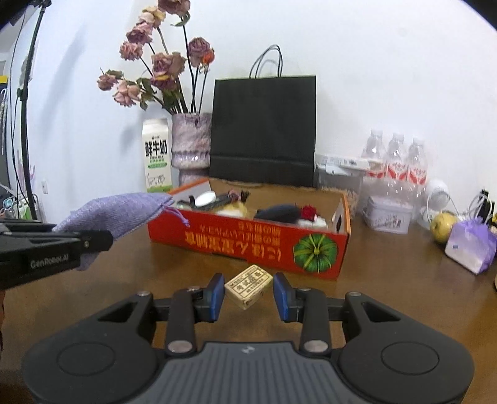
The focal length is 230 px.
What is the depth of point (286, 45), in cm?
48.9
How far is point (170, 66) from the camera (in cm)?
40.9
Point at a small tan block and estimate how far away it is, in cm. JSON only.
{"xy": [248, 285], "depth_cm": 14.4}
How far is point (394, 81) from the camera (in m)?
0.433
